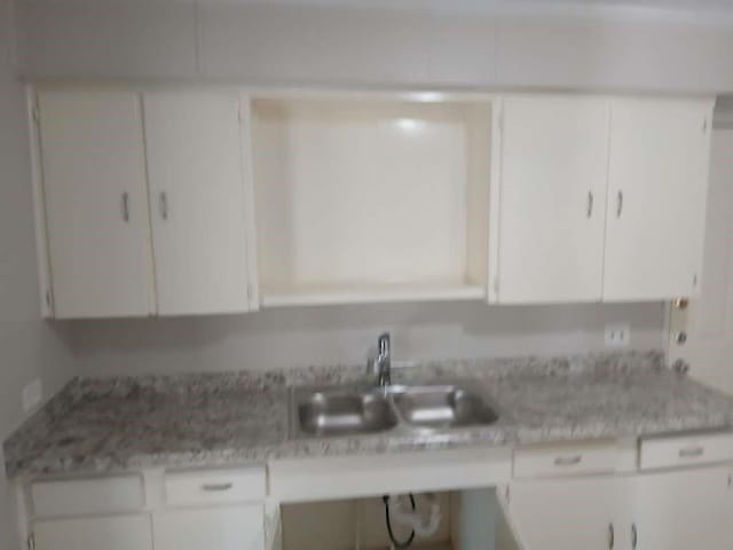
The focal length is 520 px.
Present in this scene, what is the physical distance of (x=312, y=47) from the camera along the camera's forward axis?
1836mm

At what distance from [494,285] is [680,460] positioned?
94cm

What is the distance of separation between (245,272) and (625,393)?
162cm

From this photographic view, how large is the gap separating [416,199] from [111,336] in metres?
1.42

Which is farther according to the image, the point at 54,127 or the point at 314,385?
the point at 314,385

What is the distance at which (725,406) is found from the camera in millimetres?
1991

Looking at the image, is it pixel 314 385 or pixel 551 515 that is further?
pixel 314 385

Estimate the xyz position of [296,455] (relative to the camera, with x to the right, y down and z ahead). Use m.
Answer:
(-0.23, 0.60, 1.72)

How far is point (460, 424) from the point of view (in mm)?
2146

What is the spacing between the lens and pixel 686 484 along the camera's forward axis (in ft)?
6.44

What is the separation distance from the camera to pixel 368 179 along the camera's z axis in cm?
227

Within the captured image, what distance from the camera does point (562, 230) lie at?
81.0 inches

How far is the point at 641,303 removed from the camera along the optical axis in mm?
2461

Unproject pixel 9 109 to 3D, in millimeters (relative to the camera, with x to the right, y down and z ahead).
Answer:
(-1144, -531, 1663)

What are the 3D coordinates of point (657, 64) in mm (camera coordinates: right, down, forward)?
(1123, -810, 1999)

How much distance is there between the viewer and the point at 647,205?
2.09 metres

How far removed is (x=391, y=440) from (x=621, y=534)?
3.22 feet

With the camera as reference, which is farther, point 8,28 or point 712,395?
point 712,395

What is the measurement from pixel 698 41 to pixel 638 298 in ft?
3.36

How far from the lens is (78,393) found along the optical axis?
212 centimetres

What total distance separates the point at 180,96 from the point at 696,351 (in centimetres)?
257
